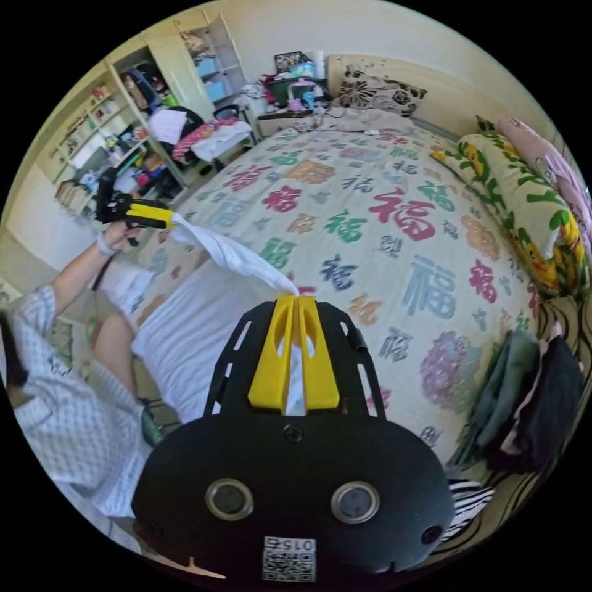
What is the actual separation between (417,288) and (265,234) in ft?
1.205

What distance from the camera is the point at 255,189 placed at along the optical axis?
0.500 metres

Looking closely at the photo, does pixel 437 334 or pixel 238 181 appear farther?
pixel 238 181

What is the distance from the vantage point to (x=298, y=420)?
0.158 ft

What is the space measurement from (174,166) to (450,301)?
2.255m

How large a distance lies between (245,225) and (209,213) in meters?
0.187

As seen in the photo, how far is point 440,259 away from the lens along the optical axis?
30.7cm

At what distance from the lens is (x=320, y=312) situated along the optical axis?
3.96 inches

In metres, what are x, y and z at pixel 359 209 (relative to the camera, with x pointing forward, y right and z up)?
(0.387, 0.158, 0.227)

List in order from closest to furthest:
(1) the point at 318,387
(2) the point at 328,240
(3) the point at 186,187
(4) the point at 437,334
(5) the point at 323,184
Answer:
(1) the point at 318,387, (4) the point at 437,334, (2) the point at 328,240, (5) the point at 323,184, (3) the point at 186,187

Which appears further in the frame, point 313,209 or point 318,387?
point 313,209

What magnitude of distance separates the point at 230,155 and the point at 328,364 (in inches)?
76.42

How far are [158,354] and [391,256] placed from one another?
1.985ft

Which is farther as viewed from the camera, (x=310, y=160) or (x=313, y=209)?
(x=310, y=160)

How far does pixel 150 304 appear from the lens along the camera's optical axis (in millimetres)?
416

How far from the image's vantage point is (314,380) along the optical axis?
0.214ft

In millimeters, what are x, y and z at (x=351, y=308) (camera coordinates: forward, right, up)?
(308, 99, -14)

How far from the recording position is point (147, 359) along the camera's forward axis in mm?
355

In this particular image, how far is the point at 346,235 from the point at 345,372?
35.5 centimetres

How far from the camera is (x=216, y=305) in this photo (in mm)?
365

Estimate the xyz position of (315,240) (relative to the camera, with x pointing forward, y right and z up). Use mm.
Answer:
(375, 41, 135)

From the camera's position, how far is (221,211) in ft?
1.613

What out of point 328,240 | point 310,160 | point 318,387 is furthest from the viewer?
point 310,160
